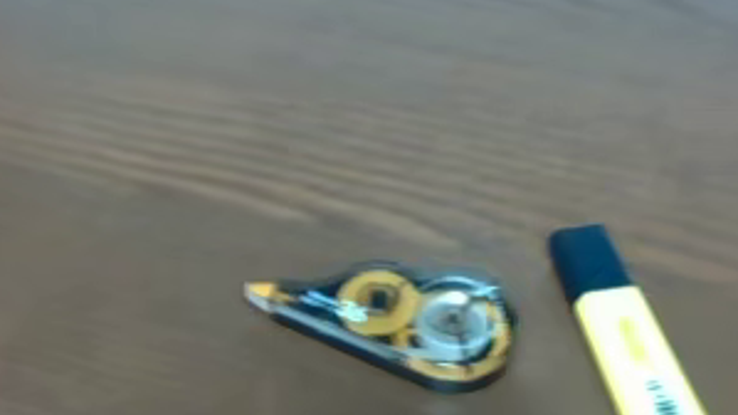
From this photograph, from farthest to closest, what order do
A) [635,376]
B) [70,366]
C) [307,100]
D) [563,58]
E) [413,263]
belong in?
[563,58] > [307,100] > [413,263] > [70,366] > [635,376]

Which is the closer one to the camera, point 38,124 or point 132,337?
point 132,337

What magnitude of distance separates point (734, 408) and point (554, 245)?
0.291 feet

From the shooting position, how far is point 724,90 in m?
0.41

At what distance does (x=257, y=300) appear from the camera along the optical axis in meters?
0.29

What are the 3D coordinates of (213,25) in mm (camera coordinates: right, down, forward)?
(-82, -97, 446)

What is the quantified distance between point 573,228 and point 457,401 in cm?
10.2

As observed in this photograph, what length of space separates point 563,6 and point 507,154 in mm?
153

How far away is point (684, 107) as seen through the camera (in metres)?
0.40

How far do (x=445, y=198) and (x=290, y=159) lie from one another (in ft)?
0.24

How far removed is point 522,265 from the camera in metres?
0.32

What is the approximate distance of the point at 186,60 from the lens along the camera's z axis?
0.42 m

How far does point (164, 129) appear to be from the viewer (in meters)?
0.38

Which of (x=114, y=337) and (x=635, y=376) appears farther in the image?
(x=114, y=337)

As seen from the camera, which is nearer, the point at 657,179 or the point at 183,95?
the point at 657,179

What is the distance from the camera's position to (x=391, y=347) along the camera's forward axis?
10.79 inches

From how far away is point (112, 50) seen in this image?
0.42 metres

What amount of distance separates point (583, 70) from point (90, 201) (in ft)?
0.83

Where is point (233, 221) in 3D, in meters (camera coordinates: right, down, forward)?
(-0.054, 0.006, 0.332)

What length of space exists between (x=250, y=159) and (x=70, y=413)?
0.14 m

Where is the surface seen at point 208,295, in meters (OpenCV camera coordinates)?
(-0.058, 0.032, 0.302)

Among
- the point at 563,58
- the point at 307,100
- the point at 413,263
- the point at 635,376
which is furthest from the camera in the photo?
the point at 563,58

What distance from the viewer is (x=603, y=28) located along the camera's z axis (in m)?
0.46
